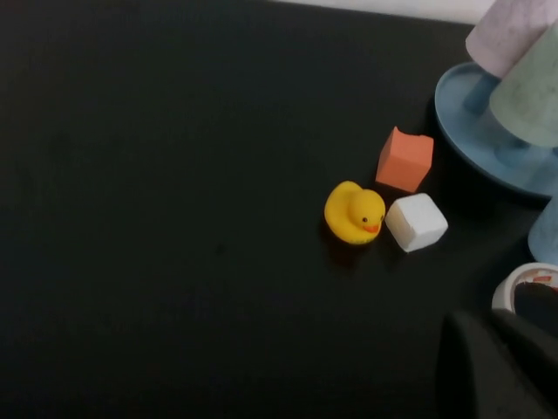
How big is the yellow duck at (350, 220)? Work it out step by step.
Real size ~ 4.1 cm
Edges: (342, 240), (364, 190)
Size in pixels = sqrt((364 - 342)**2 + (240 - 190)**2) = 55 px
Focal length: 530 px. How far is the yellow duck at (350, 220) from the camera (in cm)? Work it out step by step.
Distance = focal length * real size / size in pixels = 530 * 4.1 / 55 = 39.5 cm
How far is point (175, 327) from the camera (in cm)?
33.2
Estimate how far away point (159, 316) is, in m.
0.335
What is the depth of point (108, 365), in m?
0.309
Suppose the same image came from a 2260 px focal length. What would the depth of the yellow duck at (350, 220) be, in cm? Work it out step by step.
Distance = focal length * real size / size in pixels = 2260 * 4.1 / 55 = 168.5 cm
